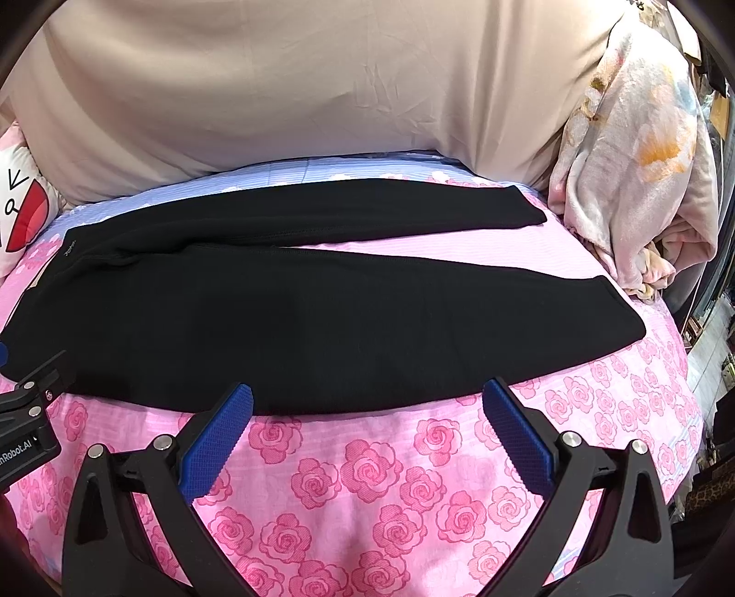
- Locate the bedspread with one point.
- (x=367, y=504)
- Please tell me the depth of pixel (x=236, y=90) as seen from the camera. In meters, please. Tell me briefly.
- Somewhere near 0.323 metres.
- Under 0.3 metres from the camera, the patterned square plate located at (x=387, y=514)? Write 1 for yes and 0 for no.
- I can't find the patterned square plate in this picture.
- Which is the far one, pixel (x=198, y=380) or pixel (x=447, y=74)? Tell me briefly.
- It would be pixel (x=447, y=74).
